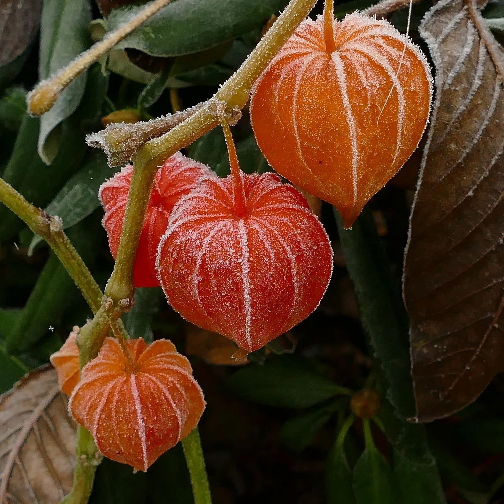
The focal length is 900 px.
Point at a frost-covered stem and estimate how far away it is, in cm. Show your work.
Location: (235, 173)
Opposite edges: (226, 123), (242, 216)
Apparent span = √((242 − 226)² + (216 − 123)²) = 94 px
Physical span ≈ 2.3 cm
Distance = focal length × physical span ÷ apparent span = 900 × 2.3 ÷ 94 = 22.0 cm
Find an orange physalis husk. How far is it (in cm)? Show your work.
Location: (343, 109)
Opposite edges: (308, 192), (381, 20)
Apparent span = √((381 − 308)² + (192 − 20)²) = 187 px
Physical span ≈ 4.5 cm
Distance = focal length × physical span ÷ apparent span = 900 × 4.5 ÷ 187 = 21.7 cm
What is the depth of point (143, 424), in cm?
24.2
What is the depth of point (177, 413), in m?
0.248
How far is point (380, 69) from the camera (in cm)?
21.5
